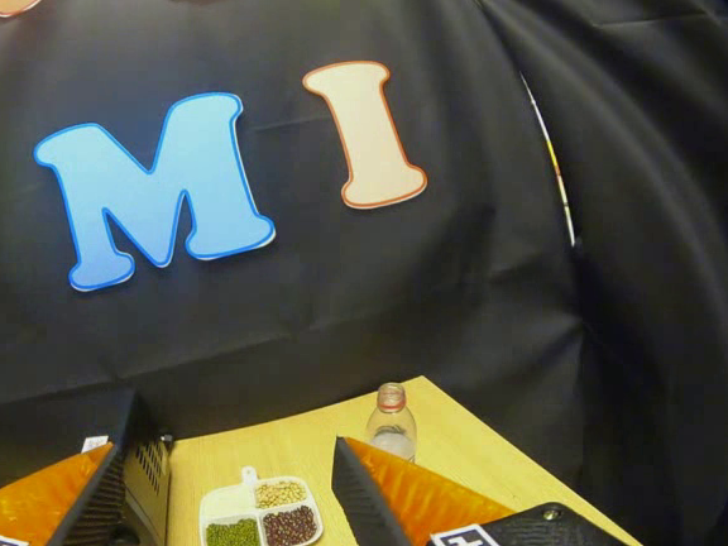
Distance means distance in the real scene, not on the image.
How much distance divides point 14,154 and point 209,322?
0.44 m

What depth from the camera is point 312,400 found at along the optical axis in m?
0.69

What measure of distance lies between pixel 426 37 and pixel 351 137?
31.6 cm

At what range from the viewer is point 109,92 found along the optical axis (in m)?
0.46

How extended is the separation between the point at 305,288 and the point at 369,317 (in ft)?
0.44

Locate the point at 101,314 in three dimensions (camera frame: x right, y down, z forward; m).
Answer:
(-0.387, 0.071, 0.508)

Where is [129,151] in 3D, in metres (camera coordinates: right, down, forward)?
(-0.327, -0.211, 0.492)

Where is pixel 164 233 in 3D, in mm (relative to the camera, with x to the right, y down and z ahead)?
(-285, -68, 531)

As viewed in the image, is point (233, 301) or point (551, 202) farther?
point (551, 202)

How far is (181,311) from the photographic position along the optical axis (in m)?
0.56

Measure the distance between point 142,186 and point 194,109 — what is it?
15.7 cm

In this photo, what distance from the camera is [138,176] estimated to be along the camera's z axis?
1.645ft

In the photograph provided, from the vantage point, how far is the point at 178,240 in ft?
1.79

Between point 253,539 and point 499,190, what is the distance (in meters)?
0.75

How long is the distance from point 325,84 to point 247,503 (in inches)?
28.73

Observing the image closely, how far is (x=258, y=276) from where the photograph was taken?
23.90 inches

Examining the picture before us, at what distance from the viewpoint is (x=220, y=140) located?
0.55 m

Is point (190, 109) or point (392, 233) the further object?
point (392, 233)

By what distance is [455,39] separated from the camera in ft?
2.24

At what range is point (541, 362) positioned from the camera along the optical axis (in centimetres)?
81.6

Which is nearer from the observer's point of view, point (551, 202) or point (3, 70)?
point (3, 70)
